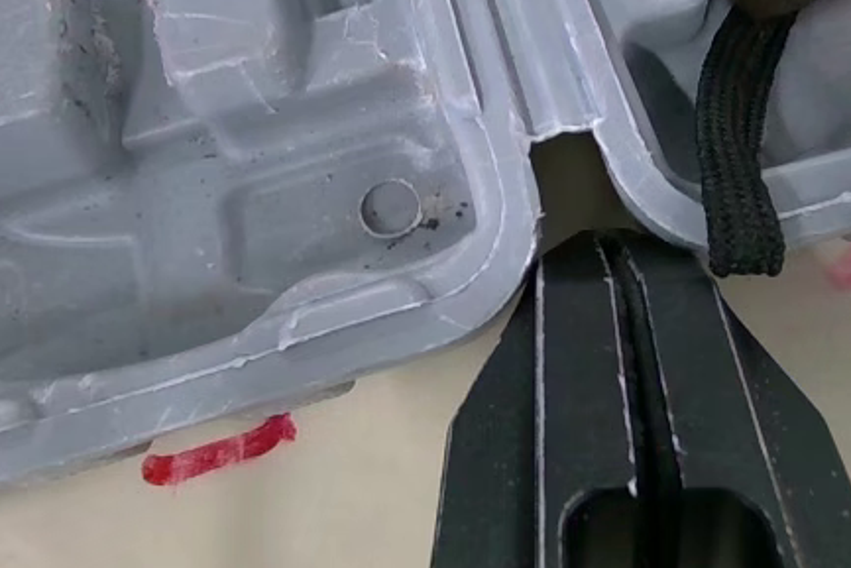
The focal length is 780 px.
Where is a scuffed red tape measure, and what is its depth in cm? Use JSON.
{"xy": [162, 470], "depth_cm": 10.7}
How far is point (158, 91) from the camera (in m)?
0.11
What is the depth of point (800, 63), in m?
0.11
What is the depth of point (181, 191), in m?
0.10
